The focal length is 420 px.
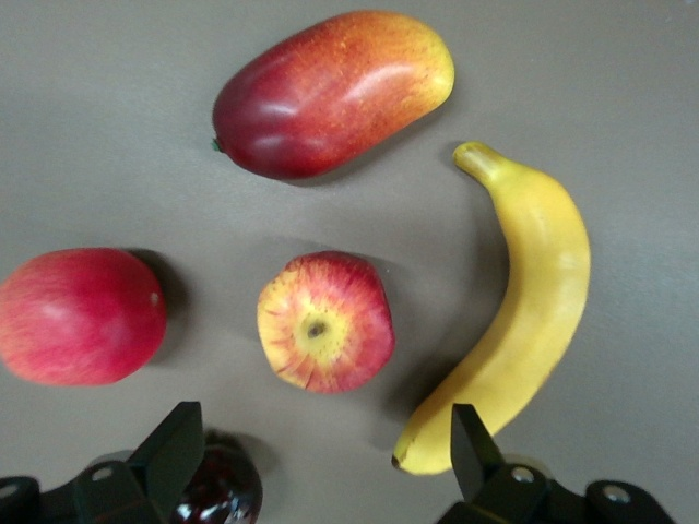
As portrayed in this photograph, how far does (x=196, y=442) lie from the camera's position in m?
0.146

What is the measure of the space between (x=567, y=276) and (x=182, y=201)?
0.219 metres

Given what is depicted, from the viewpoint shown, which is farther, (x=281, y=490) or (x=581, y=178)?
(x=281, y=490)

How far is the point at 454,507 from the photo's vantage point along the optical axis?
0.087 m

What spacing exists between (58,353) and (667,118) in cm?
33.9

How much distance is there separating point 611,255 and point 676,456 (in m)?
0.133

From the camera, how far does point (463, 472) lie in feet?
0.438

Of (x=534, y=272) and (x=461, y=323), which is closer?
(x=534, y=272)

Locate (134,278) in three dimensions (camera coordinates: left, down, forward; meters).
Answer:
(0.116, 0.006, 0.223)

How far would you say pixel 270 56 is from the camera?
193mm

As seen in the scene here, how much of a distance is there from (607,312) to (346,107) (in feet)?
0.631

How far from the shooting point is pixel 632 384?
10.00 inches

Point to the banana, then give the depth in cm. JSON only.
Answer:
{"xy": [524, 317], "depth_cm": 21.7}

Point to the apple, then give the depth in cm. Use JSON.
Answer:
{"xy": [324, 321], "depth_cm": 19.8}

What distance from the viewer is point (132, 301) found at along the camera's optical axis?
215 millimetres

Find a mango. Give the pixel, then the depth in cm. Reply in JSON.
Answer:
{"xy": [333, 93], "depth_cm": 18.8}

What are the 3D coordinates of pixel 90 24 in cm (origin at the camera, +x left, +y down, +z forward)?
(15.3, -14.1, 24.4)

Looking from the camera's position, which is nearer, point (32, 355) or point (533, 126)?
point (32, 355)

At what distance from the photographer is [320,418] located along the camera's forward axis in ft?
0.882

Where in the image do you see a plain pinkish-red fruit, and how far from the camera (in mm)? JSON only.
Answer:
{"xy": [80, 314], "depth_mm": 198}

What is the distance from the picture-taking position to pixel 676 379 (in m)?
0.252
